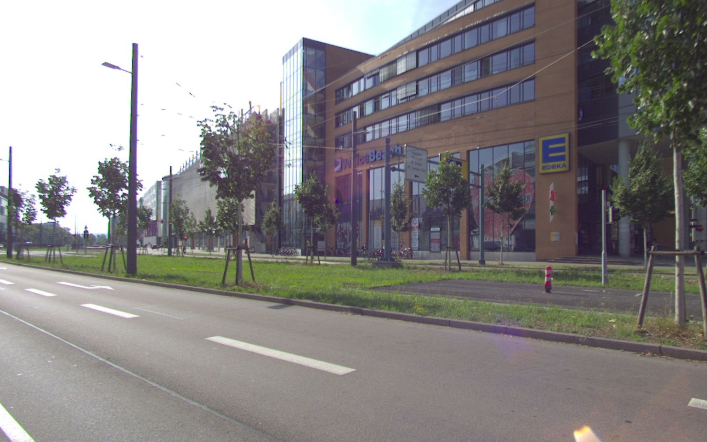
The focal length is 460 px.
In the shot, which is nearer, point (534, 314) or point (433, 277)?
point (534, 314)

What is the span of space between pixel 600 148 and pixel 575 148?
533 cm

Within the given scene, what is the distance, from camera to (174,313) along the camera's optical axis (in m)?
9.82

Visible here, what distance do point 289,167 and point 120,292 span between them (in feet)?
42.8

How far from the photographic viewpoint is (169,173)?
50.5 meters

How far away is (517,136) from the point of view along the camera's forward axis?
1580 inches

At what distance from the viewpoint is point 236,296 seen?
39.0 feet

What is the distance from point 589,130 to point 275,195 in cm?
4905

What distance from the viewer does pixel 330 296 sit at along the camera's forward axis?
36.8ft

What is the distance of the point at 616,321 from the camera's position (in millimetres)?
7622

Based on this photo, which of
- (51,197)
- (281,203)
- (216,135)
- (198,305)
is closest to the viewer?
(198,305)

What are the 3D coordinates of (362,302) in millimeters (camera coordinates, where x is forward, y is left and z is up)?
(10337, -216, -1795)

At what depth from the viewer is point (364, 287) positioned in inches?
640

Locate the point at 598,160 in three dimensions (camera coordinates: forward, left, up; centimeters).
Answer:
(4582, -2500, 598)

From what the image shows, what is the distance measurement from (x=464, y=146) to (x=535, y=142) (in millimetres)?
7261

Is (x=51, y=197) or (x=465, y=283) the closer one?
(x=465, y=283)

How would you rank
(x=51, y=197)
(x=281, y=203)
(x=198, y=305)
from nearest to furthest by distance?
(x=198, y=305) → (x=51, y=197) → (x=281, y=203)

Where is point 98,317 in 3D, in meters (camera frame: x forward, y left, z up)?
(9.20, 5.02, -1.86)

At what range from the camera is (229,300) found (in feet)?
37.5

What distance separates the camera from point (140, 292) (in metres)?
14.0

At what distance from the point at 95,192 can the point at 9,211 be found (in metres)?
22.6

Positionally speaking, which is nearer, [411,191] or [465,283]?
[465,283]

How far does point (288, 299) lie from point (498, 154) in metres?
40.3
